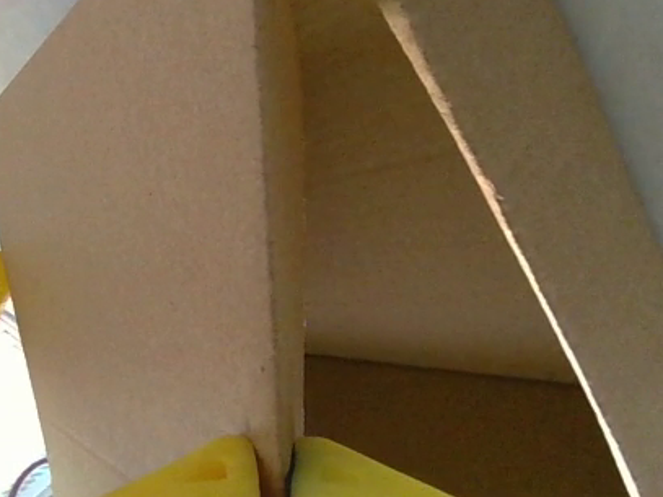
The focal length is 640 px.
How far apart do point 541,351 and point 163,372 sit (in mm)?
94

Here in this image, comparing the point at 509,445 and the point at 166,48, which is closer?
the point at 166,48

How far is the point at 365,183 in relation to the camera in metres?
0.17

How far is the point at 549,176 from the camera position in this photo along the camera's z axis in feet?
0.33

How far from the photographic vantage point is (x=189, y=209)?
0.324ft

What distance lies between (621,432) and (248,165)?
0.241 feet

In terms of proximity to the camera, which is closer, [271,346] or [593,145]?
[271,346]

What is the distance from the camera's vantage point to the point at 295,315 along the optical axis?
0.09 m

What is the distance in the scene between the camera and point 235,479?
0.08 m

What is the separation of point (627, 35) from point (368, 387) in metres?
0.12

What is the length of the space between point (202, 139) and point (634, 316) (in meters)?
0.08

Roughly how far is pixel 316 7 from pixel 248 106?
0.07 metres

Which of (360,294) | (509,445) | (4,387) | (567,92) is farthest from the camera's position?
(4,387)

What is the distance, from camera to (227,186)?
8.9cm

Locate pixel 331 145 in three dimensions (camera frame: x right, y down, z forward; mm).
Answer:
(0, -27, 168)

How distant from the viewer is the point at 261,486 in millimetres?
83

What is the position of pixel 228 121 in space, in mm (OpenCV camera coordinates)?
(-14, -17, 86)

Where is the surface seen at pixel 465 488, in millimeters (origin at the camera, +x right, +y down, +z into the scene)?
(30, 55, 153)

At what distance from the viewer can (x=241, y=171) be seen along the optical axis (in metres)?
0.09

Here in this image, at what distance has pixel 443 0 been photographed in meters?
0.09

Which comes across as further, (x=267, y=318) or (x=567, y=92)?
(x=567, y=92)

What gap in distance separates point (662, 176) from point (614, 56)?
0.083ft

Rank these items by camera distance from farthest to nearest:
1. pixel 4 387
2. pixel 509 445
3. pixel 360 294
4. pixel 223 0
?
pixel 4 387 → pixel 360 294 → pixel 509 445 → pixel 223 0
